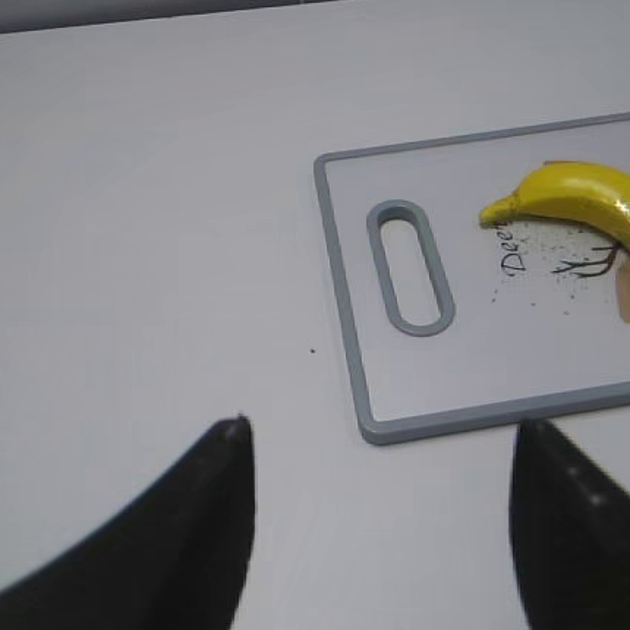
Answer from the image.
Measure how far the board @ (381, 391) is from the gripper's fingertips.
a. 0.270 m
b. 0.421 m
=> a.
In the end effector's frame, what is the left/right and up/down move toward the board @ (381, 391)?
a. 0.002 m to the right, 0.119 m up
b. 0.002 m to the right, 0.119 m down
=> b.
